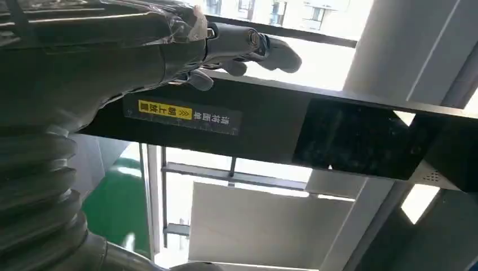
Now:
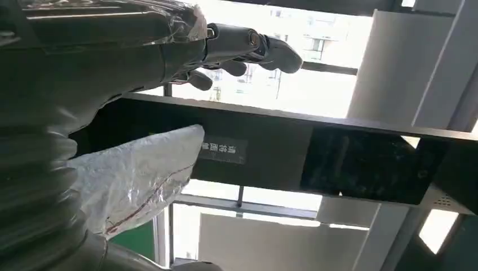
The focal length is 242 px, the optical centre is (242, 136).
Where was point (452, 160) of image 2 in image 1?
[445, 138]
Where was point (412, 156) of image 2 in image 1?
[407, 132]
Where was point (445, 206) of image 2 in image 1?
[432, 182]
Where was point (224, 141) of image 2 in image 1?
[217, 111]
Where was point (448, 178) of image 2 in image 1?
[439, 155]
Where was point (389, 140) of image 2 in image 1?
[387, 115]
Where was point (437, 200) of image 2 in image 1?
[426, 175]
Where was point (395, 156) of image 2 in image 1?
[390, 131]
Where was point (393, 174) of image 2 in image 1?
[386, 149]
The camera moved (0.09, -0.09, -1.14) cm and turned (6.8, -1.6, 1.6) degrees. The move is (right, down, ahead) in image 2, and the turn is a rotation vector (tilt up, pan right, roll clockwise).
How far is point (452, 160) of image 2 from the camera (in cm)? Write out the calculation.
Same point in image 1: (445, 138)
Lens distortion: small
With the camera's turn undone = (445, 138) rotated by (-6.8, 1.6, -1.6) degrees = (459, 161)
Parallax in x = 459 - 452 = 7 px, too small to triangulate
Depth by eye ≈ 41.4 cm
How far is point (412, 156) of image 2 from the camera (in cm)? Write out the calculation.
Same point in image 1: (407, 132)
Lens distortion: small
With the camera's turn undone = (407, 132) rotated by (-6.8, 1.6, -1.6) degrees = (418, 156)
Parallax in x = 418 - 412 = 6 px, too small to triangulate
Depth by eye ≈ 41.9 cm
